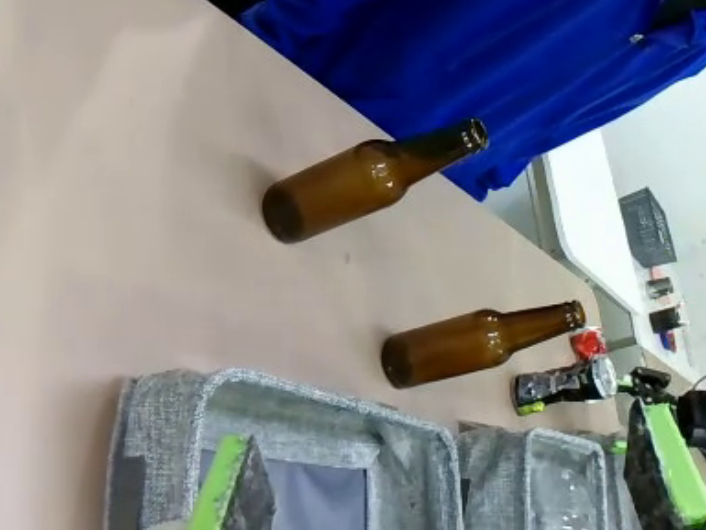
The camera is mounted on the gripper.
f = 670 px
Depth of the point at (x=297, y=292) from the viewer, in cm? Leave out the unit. 55.5
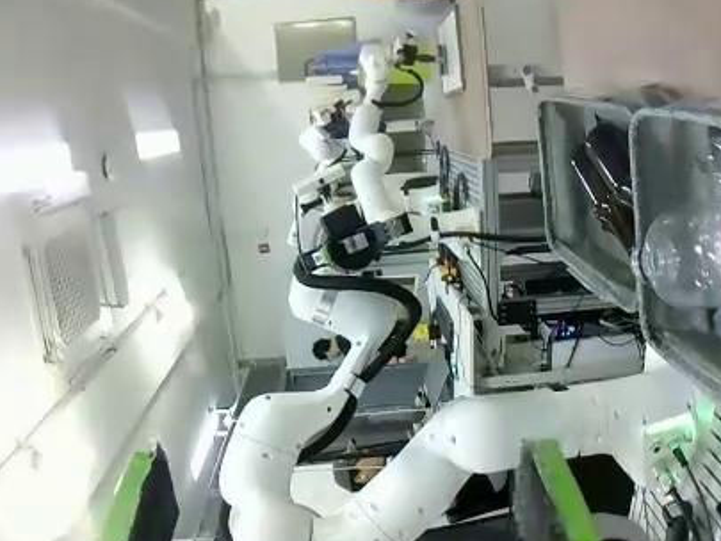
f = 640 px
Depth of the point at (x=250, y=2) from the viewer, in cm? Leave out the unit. 515.9
